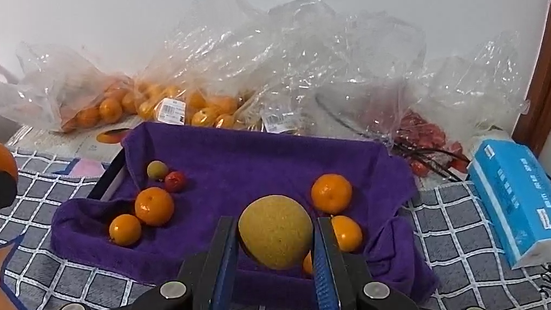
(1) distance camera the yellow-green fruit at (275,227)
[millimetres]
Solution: ~107 millimetres
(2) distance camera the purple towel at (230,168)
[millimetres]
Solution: ~409 millimetres
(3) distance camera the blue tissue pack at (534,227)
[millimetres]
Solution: ~250 millimetres
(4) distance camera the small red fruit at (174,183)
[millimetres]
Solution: ~363 millimetres
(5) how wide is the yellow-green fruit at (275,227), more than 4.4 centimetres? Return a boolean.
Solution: false
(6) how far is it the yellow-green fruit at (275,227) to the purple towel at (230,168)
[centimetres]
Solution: ~30.7 centimetres
